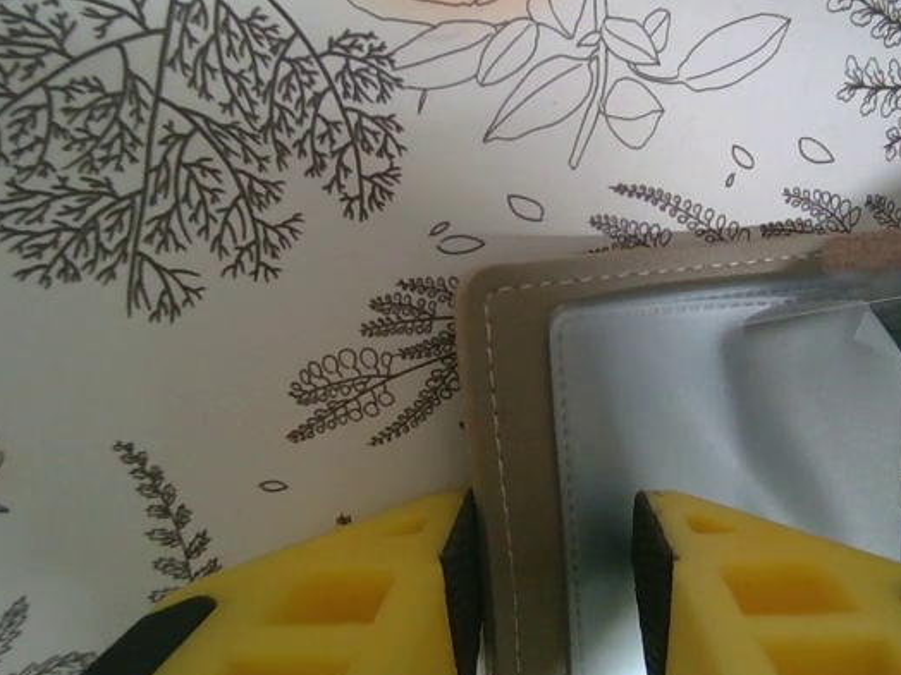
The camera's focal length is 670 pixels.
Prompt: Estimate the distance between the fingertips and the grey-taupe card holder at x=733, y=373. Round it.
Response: Approximately 3cm.

